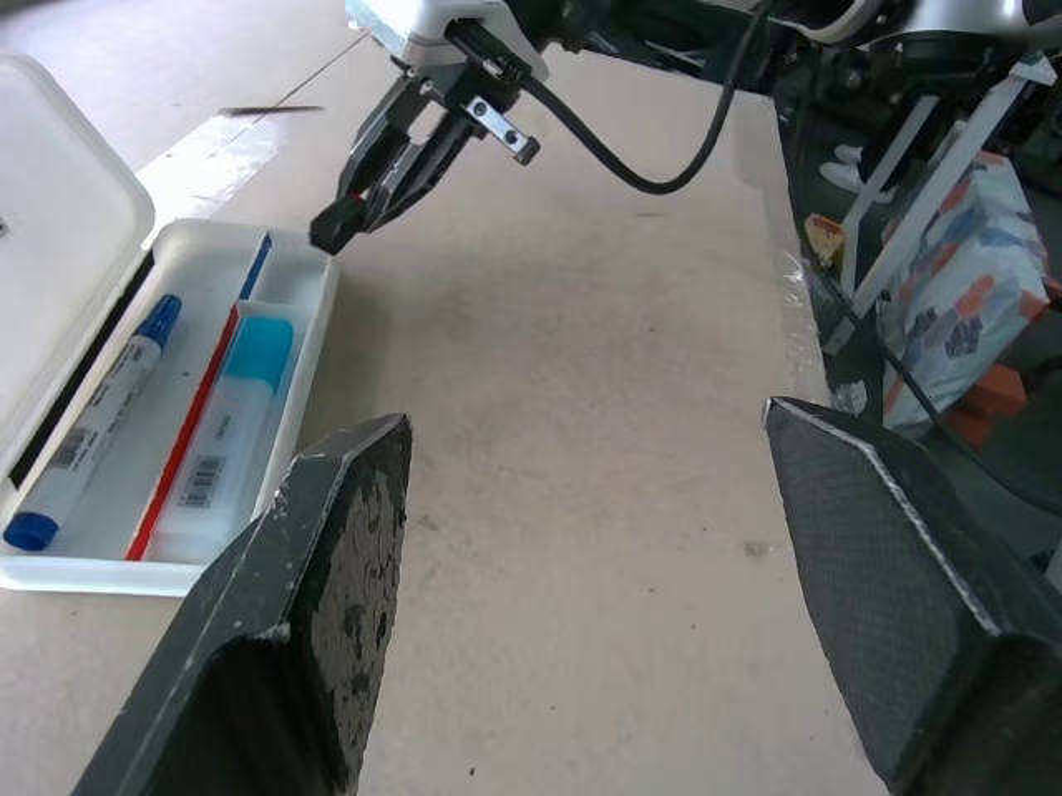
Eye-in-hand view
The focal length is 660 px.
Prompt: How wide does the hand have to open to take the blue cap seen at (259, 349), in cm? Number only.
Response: 2.5

